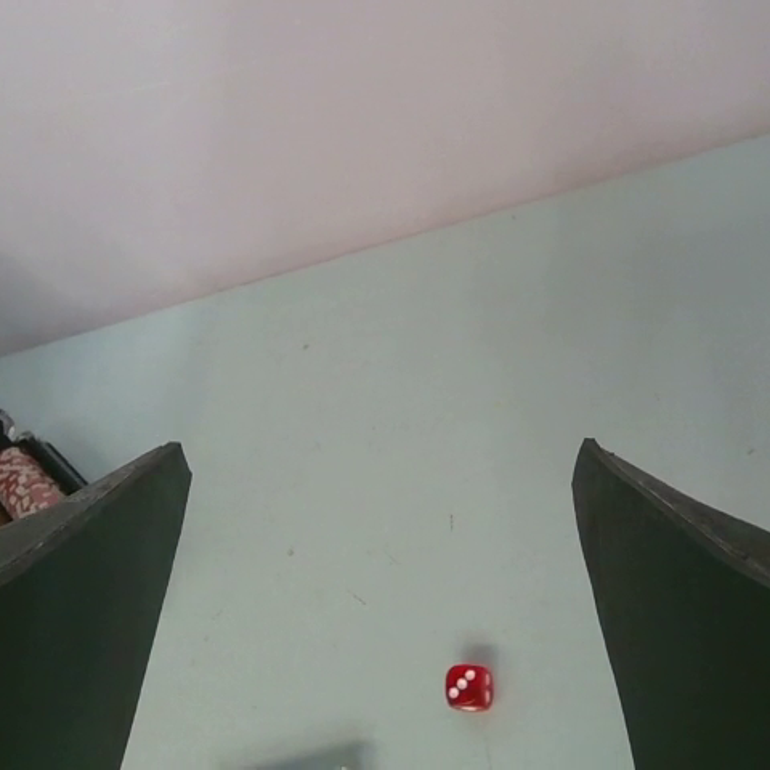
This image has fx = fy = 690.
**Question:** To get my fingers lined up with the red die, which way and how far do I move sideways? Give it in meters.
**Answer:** Right 0.041m.

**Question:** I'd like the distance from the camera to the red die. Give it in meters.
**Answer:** Approx. 0.312m.

